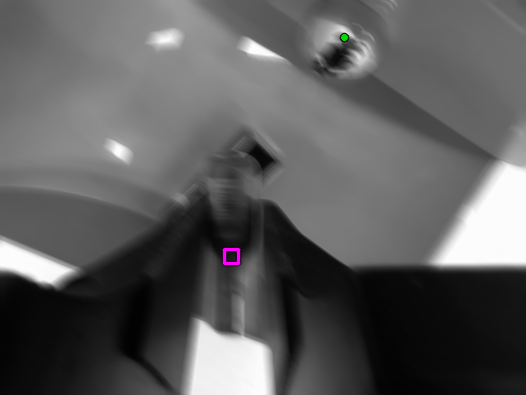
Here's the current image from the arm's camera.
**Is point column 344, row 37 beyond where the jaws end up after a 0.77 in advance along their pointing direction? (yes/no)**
No

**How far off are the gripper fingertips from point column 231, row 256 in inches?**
0.8 in

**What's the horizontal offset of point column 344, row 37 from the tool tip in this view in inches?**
1.2 in to the right

